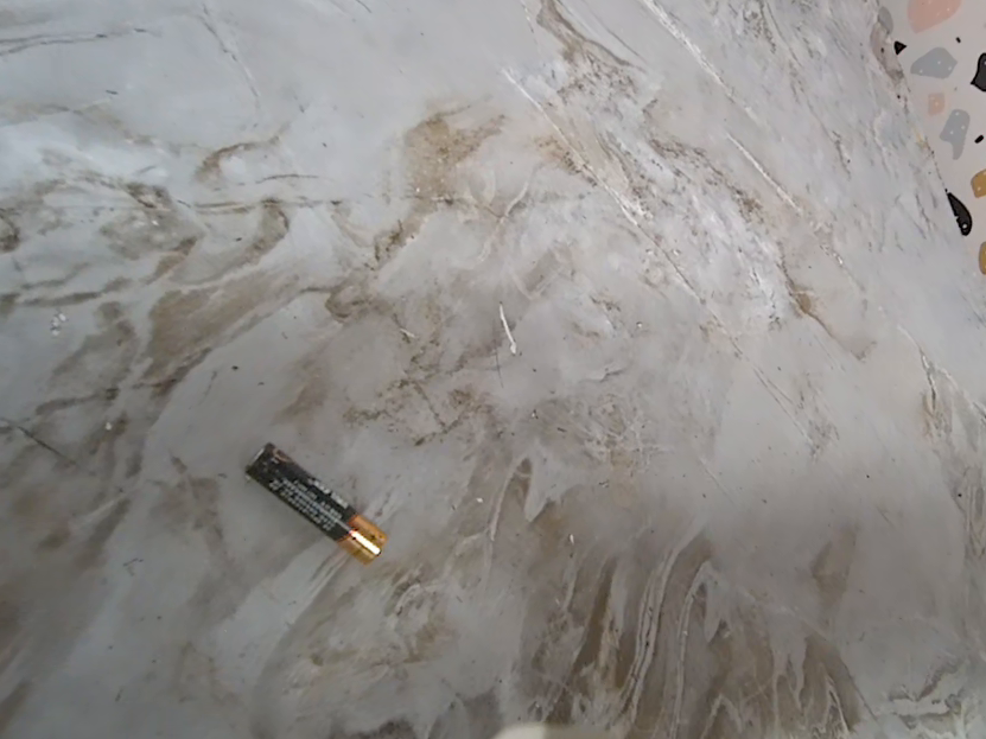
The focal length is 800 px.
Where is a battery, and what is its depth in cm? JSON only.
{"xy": [317, 503], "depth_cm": 22.6}
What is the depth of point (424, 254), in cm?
28.9
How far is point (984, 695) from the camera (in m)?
0.44
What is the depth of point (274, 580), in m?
0.22
